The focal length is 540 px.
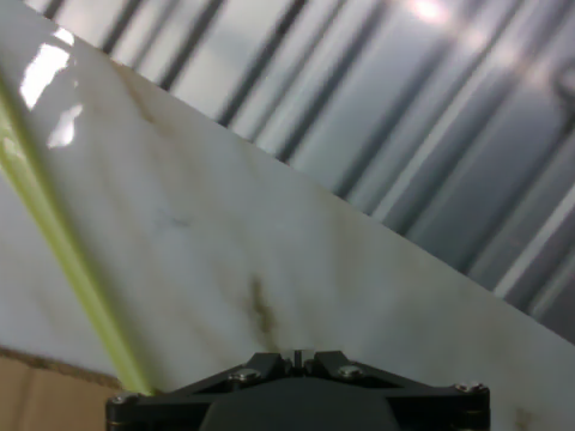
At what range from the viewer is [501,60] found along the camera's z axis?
26.6cm

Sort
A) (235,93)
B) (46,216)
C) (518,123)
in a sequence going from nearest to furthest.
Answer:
(518,123) < (235,93) < (46,216)

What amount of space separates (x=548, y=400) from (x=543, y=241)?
84 millimetres

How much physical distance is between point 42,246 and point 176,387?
0.110 metres

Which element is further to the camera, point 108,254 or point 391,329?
point 108,254

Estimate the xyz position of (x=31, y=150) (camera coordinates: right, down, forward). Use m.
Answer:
(-0.143, -0.037, 0.310)

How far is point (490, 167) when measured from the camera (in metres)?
0.272

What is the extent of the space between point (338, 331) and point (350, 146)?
0.099 metres

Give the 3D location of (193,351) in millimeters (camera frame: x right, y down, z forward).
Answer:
(-52, 76, 306)

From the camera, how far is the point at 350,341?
29.1cm

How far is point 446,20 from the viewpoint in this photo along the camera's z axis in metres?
0.269

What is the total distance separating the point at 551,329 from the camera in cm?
27.5

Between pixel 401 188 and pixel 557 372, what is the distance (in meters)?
0.124

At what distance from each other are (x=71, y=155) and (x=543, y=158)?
25.1 cm

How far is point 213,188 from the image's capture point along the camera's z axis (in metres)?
0.296

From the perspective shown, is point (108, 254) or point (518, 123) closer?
point (518, 123)

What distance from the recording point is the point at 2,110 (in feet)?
1.019

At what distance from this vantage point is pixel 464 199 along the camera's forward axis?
0.904 feet

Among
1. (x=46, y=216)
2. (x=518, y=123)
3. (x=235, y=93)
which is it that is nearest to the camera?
(x=518, y=123)

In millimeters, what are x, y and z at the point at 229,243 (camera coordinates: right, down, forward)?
(-32, 15, 297)

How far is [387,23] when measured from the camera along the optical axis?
0.898 feet

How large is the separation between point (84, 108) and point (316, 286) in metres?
0.161

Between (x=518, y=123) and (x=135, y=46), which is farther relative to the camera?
(x=135, y=46)
